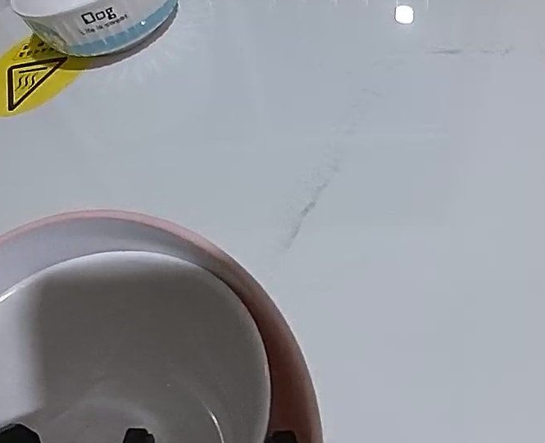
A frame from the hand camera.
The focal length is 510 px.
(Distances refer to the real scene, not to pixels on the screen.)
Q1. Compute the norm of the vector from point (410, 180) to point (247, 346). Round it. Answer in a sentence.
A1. I'd say 14 cm.

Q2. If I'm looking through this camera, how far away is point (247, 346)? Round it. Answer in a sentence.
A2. The depth is 13 cm.

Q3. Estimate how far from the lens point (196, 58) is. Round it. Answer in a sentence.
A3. I'd estimate 31 cm.

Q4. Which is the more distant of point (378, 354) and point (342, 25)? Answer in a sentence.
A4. Point (342, 25) is further.

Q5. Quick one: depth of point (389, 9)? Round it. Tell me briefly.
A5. Approximately 31 cm.

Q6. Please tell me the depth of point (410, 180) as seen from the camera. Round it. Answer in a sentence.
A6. It's roughly 24 cm from the lens.

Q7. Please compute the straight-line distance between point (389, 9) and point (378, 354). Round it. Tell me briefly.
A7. 23 cm or so.

